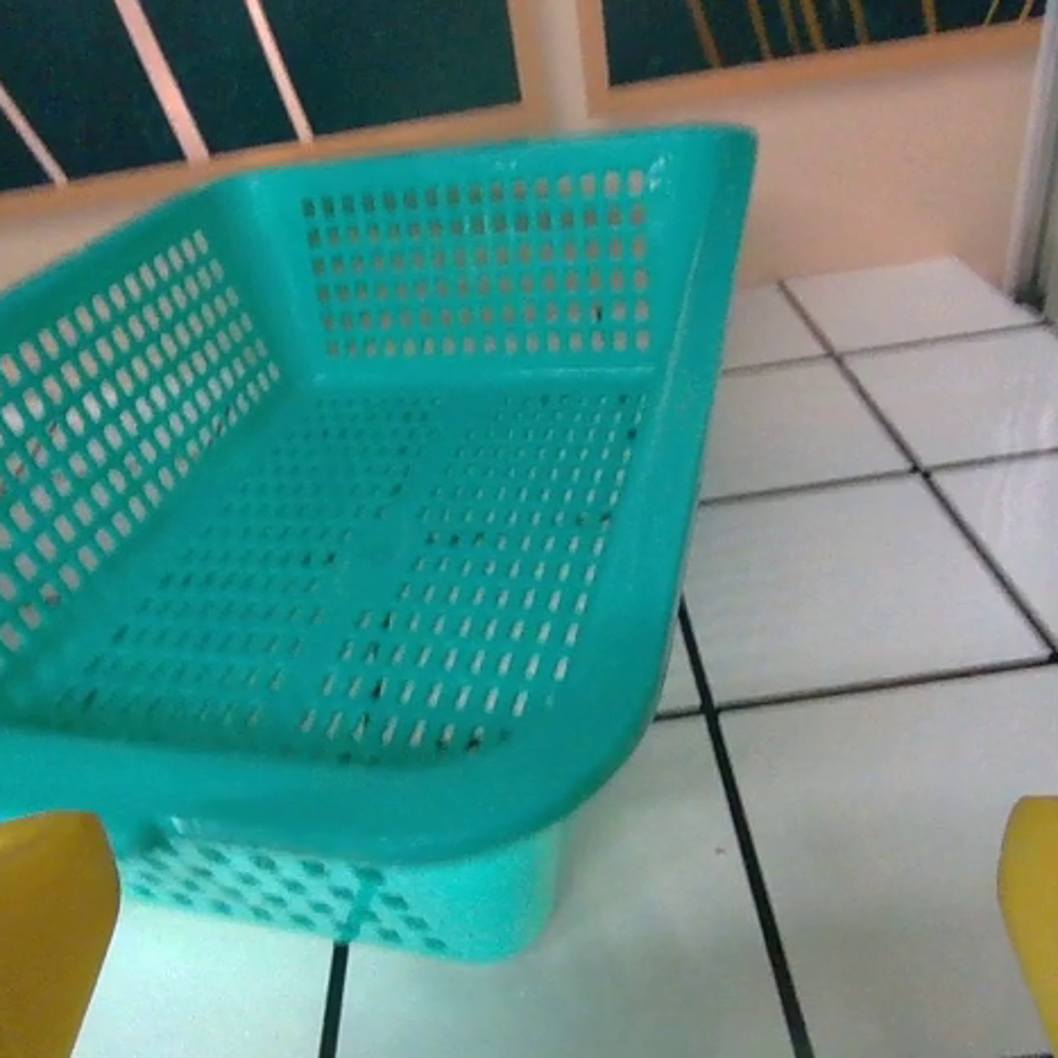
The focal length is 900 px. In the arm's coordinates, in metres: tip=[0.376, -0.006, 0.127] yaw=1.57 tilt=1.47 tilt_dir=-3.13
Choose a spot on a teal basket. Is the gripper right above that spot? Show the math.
Teal basket: pixel (263, 542)
Spot straight below the gripper: below the image
Offset right in the image ≈ -0.123 m
Offset up in the image ≈ 0.234 m
Image right, in the arm's axes = (cos(yaw), sin(yaw)) = (cos(1.57), sin(1.57)) = (0.001, 1.000)
Image up, in the arm's axes = (-sin(yaw), cos(yaw)) = (-1.000, 0.001)
Move = offset right × image right + offset up × image up = -0.123 × (0.001, 1.000) + 0.234 × (-1.000, 0.001) = (-0.234, -0.123) m
Goal = tip + move = (0.376, -0.006) + (-0.234, -0.123) = (0.142, -0.129) m
Distance to move = √((-0.234)² + (-0.123)²) = 0.264 m
Lined up (within 0.02 m)? 0.264 ≥ 0.02, so no
